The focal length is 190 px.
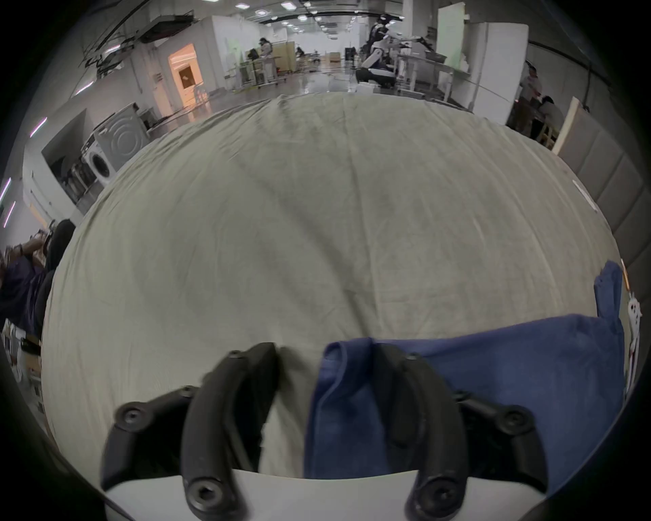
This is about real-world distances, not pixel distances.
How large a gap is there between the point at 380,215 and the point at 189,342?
0.564ft

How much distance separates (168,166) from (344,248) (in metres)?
0.37

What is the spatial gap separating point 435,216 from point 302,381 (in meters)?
0.16

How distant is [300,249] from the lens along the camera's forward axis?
0.14 m

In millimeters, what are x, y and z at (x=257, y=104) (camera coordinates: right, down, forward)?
(-188, -434, 396)

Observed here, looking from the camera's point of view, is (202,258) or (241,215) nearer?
(202,258)

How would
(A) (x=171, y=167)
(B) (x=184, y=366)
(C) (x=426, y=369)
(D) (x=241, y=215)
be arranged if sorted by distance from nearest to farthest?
1. (C) (x=426, y=369)
2. (B) (x=184, y=366)
3. (D) (x=241, y=215)
4. (A) (x=171, y=167)

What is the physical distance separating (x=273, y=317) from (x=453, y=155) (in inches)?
11.57

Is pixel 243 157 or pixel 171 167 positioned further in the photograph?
pixel 171 167

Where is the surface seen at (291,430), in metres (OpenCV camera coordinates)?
(-0.020, 0.098, 0.083)

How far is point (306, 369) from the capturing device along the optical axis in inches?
3.90

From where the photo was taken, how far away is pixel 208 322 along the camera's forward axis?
4.38 inches

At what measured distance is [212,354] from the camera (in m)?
0.10

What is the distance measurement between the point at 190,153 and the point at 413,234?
0.39m

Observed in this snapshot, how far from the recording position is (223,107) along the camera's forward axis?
263.3 centimetres

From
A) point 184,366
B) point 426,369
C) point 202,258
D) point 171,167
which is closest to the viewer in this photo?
point 426,369

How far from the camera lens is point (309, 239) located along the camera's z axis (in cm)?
14.0

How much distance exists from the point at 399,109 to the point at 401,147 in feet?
0.69

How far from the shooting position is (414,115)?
290 mm

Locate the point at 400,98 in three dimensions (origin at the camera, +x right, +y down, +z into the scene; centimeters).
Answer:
(20.5, -44.8, 37.9)

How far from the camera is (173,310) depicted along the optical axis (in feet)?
0.38

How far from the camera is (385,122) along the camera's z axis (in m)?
0.26
